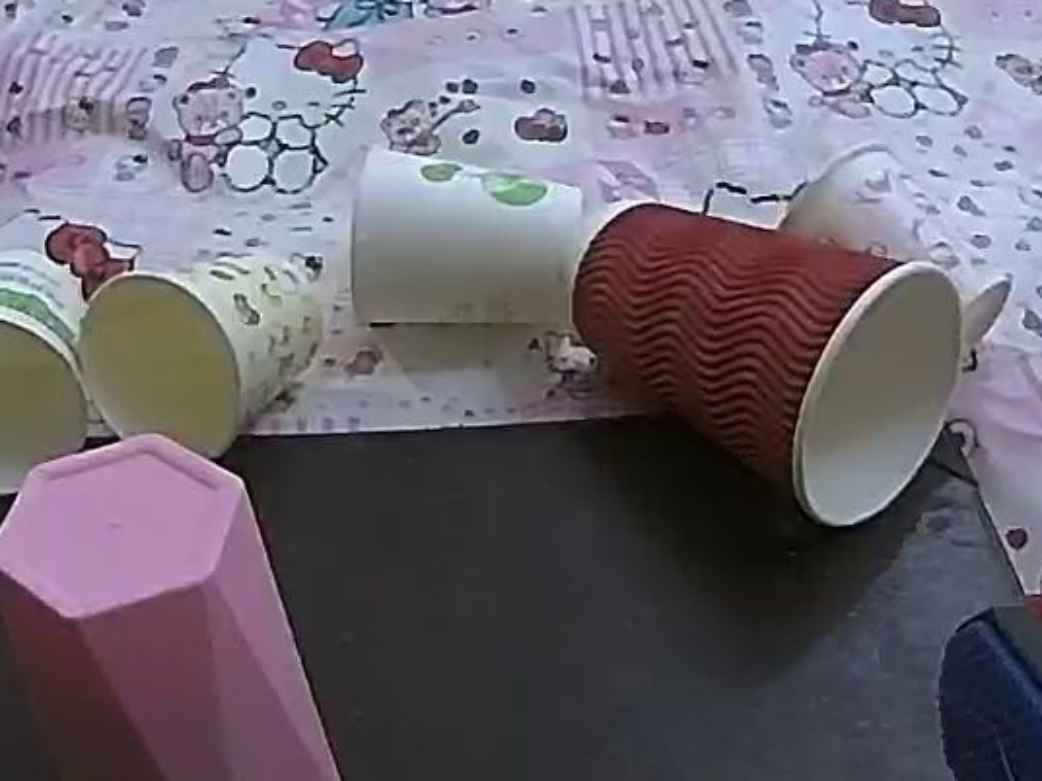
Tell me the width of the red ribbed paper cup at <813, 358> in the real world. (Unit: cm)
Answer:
7.2 centimeters
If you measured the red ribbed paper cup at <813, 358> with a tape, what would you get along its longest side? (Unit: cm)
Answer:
13.1 centimeters
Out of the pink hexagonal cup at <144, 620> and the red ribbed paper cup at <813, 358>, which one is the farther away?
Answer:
the red ribbed paper cup
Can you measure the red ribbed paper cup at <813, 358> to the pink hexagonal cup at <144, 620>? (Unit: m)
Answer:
0.204 meters
